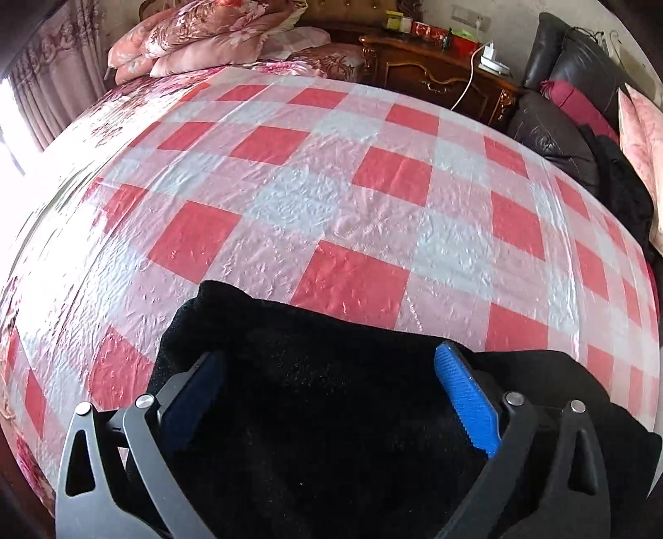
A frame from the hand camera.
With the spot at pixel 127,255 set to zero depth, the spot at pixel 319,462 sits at -5.7 cm.
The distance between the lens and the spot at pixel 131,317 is 13.1 cm.
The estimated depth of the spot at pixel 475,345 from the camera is 13.1 cm.
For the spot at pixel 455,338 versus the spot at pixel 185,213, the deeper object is the spot at pixel 185,213.
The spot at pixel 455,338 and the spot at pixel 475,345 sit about 1.4 cm from each other.
